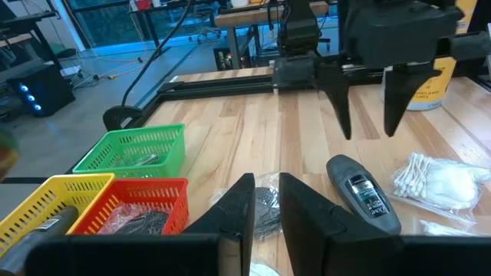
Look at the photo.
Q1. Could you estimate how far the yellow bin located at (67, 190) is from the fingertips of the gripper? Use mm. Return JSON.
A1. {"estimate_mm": 384}

